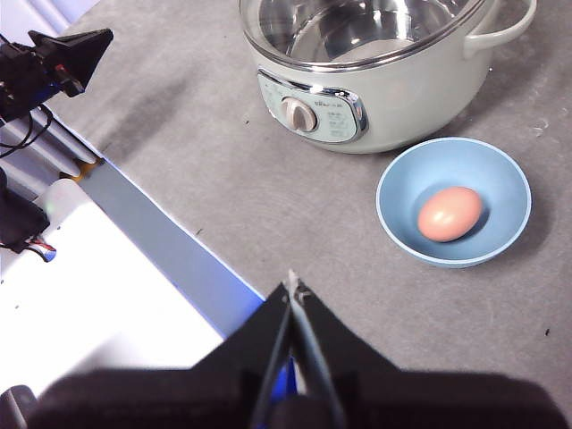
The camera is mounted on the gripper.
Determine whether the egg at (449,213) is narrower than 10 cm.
yes
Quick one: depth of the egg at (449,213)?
approximately 13.8 in
